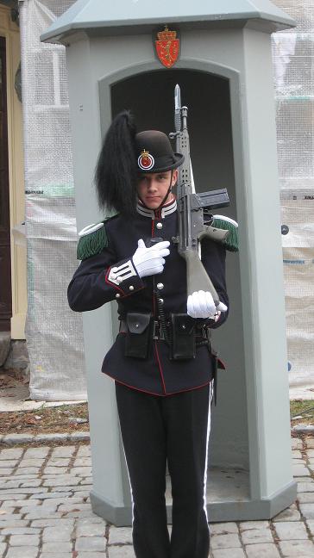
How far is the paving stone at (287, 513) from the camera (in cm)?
849.2
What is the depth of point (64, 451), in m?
11.008
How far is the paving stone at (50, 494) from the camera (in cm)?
943.0
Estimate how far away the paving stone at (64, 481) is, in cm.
988.3
